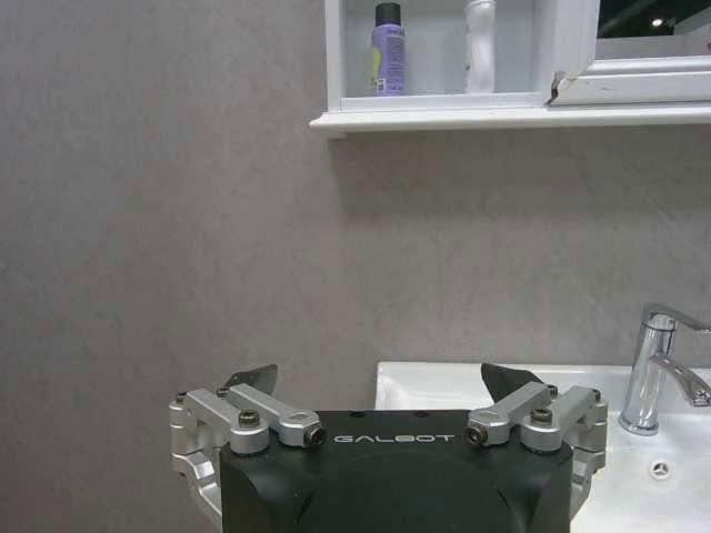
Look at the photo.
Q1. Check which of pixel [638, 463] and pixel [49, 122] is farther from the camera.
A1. Pixel [49, 122], by depth.

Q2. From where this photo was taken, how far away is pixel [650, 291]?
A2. Roughly 67.8 cm.

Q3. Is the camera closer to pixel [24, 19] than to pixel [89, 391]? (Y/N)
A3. Y

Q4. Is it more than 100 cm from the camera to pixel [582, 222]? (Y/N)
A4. N

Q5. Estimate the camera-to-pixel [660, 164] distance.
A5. I'd say 63.7 cm.

